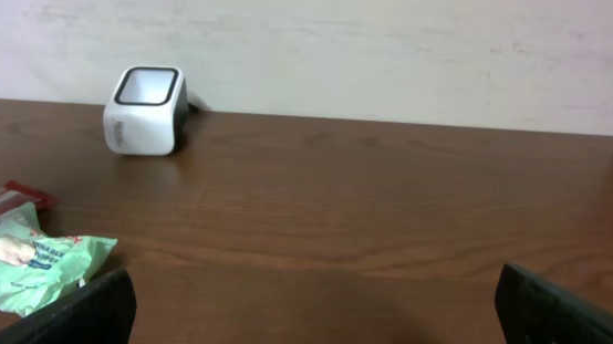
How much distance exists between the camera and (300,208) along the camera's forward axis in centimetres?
39.6

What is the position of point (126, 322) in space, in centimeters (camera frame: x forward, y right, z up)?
(9.0, -4.5, -3.8)

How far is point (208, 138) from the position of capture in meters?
0.524

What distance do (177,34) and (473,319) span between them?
0.531 meters

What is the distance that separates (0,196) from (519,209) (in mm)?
552

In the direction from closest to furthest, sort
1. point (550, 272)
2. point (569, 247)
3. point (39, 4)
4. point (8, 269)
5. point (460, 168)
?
point (8, 269), point (550, 272), point (569, 247), point (460, 168), point (39, 4)

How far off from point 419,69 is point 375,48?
0.080m

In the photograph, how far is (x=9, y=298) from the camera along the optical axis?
0.823ft

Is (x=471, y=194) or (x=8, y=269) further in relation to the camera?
(x=471, y=194)

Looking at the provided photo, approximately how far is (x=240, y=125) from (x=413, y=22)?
12.01 inches

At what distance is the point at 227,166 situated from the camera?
0.461 meters

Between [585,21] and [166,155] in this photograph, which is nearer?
[166,155]

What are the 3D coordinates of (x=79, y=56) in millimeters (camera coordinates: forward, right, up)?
(563, -358, 182)

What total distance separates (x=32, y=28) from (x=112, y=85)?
5.21 inches

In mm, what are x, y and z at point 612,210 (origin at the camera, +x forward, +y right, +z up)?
(417, 362, -46)

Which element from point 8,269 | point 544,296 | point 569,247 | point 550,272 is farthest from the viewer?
point 569,247

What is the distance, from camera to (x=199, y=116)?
0.588 m

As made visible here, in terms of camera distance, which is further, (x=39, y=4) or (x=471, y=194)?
(x=39, y=4)

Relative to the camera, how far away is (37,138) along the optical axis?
0.497 m

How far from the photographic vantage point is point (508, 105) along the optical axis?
0.594 metres

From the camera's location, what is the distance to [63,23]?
21.16 inches

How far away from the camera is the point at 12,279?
0.255 m

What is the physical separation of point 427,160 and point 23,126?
0.589 meters
